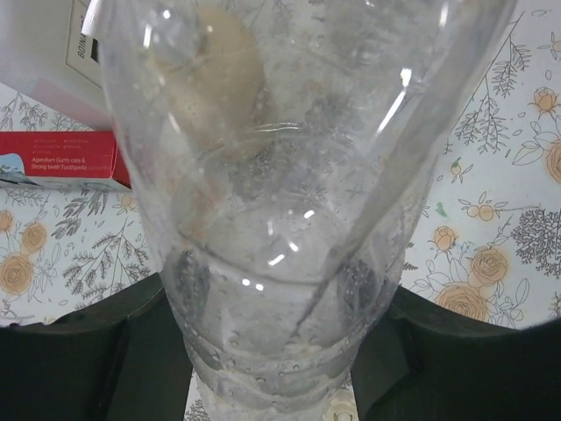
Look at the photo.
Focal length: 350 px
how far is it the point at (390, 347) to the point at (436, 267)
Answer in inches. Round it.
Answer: 9 in
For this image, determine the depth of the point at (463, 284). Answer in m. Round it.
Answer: 0.27 m
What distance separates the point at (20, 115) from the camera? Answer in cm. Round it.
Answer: 35 cm
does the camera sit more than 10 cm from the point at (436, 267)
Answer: yes
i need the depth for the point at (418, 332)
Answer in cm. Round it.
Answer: 6 cm
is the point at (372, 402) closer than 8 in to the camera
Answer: yes
